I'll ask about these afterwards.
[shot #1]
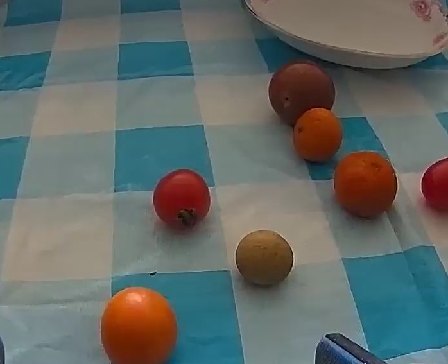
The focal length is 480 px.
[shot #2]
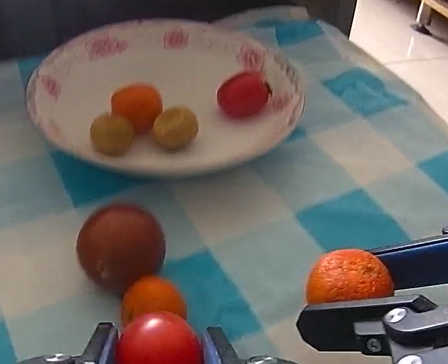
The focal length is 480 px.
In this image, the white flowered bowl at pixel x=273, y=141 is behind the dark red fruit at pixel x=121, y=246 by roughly 65 mm.
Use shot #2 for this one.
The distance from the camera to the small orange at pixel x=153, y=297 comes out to 195 mm.
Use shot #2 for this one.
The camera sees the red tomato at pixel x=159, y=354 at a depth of 129 mm.
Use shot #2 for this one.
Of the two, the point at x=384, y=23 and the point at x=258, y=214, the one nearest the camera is the point at x=258, y=214.
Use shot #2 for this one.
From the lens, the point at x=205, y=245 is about 252 mm away.
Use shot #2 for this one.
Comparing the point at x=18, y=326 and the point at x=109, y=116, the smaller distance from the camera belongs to the point at x=18, y=326.
